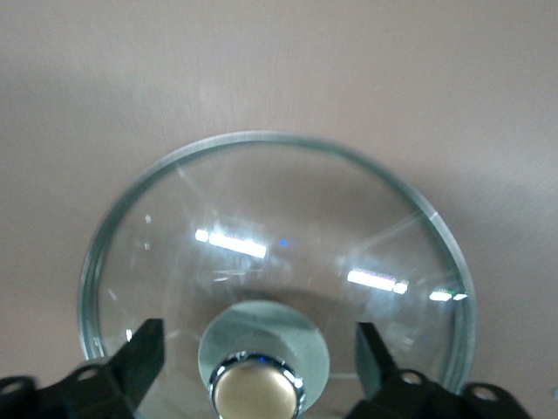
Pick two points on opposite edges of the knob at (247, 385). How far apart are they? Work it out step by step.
Real size: about 4.3 cm
Edge pixels: (209, 385), (302, 385)
Size in pixels = 302 - 209 = 93 px
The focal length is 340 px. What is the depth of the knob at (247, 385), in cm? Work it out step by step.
Depth = focal length * real size / size in pixels = 340 * 4.3 / 93 = 15.7 cm
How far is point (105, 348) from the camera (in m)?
0.225
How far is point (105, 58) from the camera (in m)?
0.193
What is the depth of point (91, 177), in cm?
20.6
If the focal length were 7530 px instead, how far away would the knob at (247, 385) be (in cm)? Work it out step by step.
Depth = focal length * real size / size in pixels = 7530 * 4.3 / 93 = 348.2 cm
